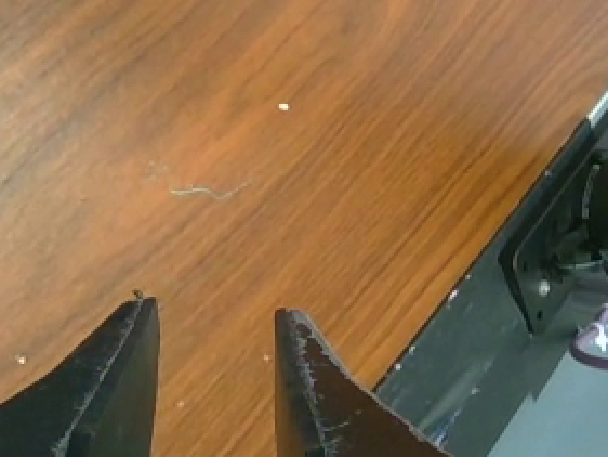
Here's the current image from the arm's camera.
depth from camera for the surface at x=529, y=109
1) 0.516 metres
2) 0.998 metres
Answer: 1
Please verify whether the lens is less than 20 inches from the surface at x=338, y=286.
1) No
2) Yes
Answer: 2
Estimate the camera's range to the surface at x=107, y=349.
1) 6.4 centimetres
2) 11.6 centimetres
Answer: 2
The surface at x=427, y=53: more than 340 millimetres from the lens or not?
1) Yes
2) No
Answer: 1
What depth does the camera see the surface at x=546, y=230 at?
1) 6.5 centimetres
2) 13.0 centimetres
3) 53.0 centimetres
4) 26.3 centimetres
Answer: 3
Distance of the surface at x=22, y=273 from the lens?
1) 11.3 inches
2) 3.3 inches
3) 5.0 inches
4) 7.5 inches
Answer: 1
